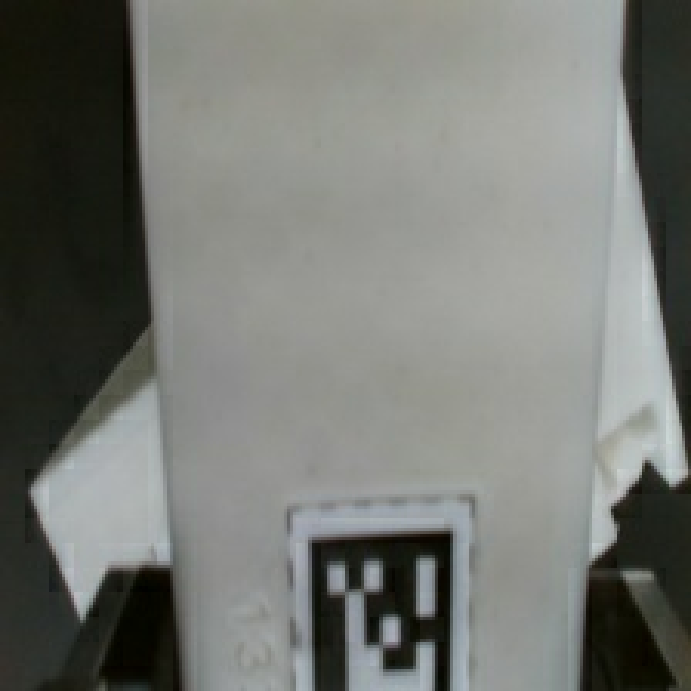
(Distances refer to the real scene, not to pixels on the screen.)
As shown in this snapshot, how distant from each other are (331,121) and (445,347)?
21mm

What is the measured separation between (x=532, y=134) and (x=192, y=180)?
0.041 metres

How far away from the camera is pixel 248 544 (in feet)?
0.209

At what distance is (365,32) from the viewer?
0.058 meters

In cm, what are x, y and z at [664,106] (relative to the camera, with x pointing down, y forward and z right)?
(-5.9, 22.0, 14.2)

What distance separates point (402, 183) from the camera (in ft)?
0.197

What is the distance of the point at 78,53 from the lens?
208 mm

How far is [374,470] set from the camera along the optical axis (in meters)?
0.064

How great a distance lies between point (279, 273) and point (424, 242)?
18 mm

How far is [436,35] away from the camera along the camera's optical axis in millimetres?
58

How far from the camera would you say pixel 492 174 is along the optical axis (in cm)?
6.0

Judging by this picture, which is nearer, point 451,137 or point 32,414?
point 451,137

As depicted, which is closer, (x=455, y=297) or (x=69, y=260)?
(x=455, y=297)

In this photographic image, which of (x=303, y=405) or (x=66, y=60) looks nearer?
(x=303, y=405)

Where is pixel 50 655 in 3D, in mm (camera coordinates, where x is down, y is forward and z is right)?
(90, 246, -151)

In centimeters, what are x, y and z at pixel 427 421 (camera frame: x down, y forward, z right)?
(0.6, 6.3, 1.0)

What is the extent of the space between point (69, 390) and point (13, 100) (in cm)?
7.5

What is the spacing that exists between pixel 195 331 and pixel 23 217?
203 millimetres

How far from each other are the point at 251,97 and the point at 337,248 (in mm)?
14

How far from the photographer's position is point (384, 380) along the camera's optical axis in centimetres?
6.3

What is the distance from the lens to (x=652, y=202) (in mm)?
226
